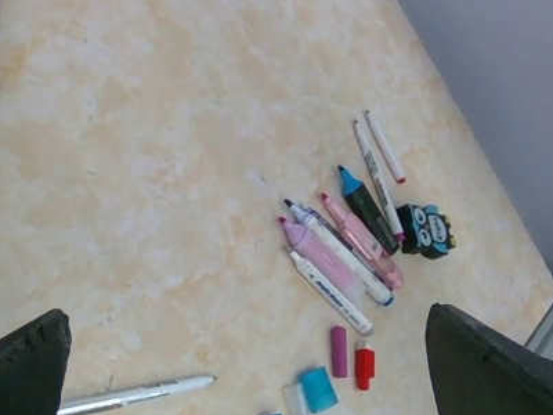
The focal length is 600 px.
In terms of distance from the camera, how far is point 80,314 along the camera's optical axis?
14.84 inches

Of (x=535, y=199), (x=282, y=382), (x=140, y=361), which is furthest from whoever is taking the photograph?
(x=535, y=199)

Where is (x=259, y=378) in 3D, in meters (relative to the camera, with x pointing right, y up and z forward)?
(-0.013, -0.129, 0.444)

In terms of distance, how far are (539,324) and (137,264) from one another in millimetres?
528

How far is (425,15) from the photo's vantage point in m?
0.807

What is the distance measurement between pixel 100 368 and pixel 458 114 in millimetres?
581

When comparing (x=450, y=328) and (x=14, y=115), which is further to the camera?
(x=14, y=115)

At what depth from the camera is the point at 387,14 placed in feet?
2.502

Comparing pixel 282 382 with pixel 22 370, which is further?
pixel 282 382

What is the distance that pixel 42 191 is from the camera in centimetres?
39.1

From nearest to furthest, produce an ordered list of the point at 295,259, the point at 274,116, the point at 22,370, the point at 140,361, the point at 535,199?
the point at 22,370 → the point at 140,361 → the point at 295,259 → the point at 274,116 → the point at 535,199

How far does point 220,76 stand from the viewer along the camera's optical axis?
0.536 meters

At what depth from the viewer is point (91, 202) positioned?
411 mm

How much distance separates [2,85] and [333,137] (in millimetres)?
318

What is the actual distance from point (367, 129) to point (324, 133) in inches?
2.57

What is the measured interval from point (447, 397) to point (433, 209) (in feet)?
1.710

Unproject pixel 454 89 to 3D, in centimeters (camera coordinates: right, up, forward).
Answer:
(23.0, 15.2, 79.5)

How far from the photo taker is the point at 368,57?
70.0cm

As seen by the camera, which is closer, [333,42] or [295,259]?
[295,259]

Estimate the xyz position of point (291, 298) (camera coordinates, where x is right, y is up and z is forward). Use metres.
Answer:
(0.011, -0.075, 0.494)

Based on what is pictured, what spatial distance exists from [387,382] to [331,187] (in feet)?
0.612

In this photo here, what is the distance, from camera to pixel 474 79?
798 millimetres

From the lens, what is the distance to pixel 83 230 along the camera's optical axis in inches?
15.72
